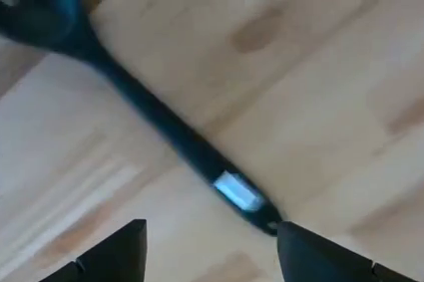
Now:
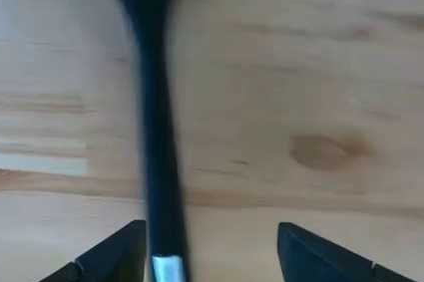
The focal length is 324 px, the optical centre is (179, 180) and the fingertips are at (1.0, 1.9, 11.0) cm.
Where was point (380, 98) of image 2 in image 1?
out of view
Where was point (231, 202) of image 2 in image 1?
[236, 112]
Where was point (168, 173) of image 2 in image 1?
[181, 127]
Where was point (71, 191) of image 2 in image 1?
[140, 189]
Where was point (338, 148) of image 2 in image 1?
[267, 19]
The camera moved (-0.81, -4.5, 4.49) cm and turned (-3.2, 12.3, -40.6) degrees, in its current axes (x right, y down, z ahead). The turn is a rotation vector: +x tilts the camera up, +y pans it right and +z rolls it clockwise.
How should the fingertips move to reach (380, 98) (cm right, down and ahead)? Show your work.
Match in image 1: out of view, so can't triangulate
Depth by eye ~ 13.1 cm
Right of the camera = (x - centre x) * depth / focal length = (380 - 179) * 13.1 / 324 = 8.1 cm
Down from the camera = (y - centre y) * depth / focal length = (98 - 180) * 13.1 / 324 = -3.3 cm
Offset = (right, down, depth) - fingertips = (8.1, -3.3, 13.1) - (1.0, 1.9, 11.0) = (7.1, -5.2, 2.1) cm
Between the fingers? no
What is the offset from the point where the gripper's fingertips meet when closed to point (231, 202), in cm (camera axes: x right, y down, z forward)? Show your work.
Match in image 1: (236, 112)
Lens distortion: small
Without the rotation = (236, 112) rotated by (3.2, -12.3, 40.6) degrees = (208, 126)
Parallax in y = 126 - 202 = -76 px
Pixels from centre = 126 - 180 = -54 px
Depth = (focal length * move down - pixels from centre * move ahead) / parallax = (324 * (-4.5) - (-54) * 4.49) / (-76) = (-1458 - (-242.46)) / (-76) = -1215.54 / (-76) = 16.0 cm
Right of the camera = (x - centre x) * depth / focal length = (231 - 179) * 16.0 / 324 = 2.6 cm
Down from the camera = (y - centre y) * depth / focal length = (202 - 180) * 16.0 / 324 = 1.1 cm
Offset = (right, down, depth) - fingertips = (2.6, 1.1, 16.0) - (1.0, 1.9, 11.0) = (1.6, -0.8, 5.0) cm
Between the fingers? no
